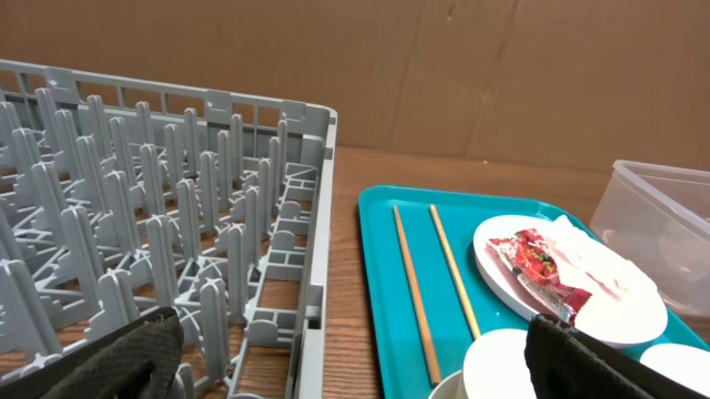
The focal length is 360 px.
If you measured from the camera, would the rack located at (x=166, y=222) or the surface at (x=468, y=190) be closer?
The rack located at (x=166, y=222).
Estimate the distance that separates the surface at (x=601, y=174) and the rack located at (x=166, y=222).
76.7cm.
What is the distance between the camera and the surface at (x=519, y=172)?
64.1cm.
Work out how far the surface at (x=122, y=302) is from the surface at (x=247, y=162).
30.6cm.
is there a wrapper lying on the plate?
yes, a red and white wrapper is on it.
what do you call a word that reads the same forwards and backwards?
a palindrome
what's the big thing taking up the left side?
it's a grey plastic dish rack with rows of upright prongs.
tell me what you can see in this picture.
a gripper is over a wooden table with a grey dish rack on one side and, on the other, a teal tray holding two sticks, a white plate with a wrapper and some white round items, next to a clear plastic container.
